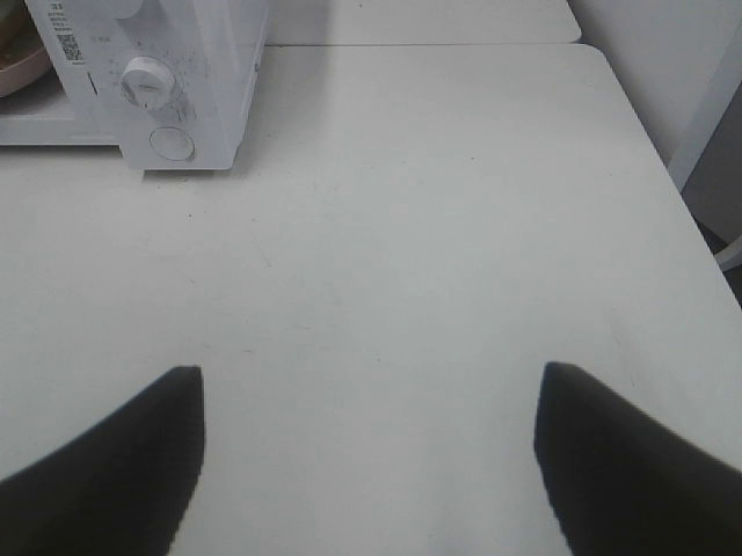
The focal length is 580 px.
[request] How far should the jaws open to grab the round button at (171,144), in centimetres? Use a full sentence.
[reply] The round button at (171,144) is roughly 3.6 centimetres across.
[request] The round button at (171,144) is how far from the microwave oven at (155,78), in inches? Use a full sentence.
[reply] distance from the microwave oven at (155,78) to the round button at (171,144) is roughly 2.9 inches
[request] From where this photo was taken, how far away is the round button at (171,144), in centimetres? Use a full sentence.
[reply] The round button at (171,144) lies at roughly 49.7 centimetres from the camera.
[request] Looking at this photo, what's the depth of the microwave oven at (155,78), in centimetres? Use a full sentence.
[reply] From the viewpoint of this photo, the microwave oven at (155,78) is 43.4 centimetres away.
